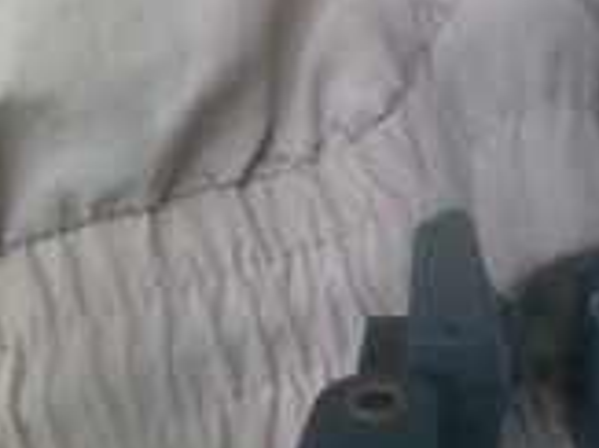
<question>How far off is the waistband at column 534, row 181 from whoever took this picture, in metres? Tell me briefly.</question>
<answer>The camera sees the waistband at column 534, row 181 at a depth of 0.088 m.</answer>
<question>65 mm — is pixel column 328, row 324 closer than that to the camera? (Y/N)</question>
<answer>N</answer>
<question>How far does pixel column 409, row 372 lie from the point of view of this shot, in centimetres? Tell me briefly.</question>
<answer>Measured from the camera, pixel column 409, row 372 is 7.7 cm away.</answer>
